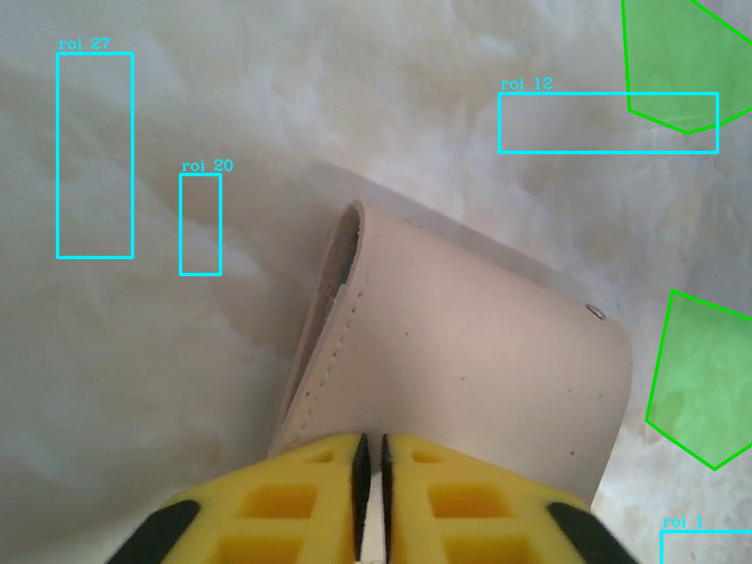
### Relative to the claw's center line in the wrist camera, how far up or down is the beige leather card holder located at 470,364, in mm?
Up 12mm.

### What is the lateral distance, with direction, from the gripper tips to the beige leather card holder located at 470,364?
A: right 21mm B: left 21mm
A: right 21mm

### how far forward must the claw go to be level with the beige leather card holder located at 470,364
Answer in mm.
14mm.

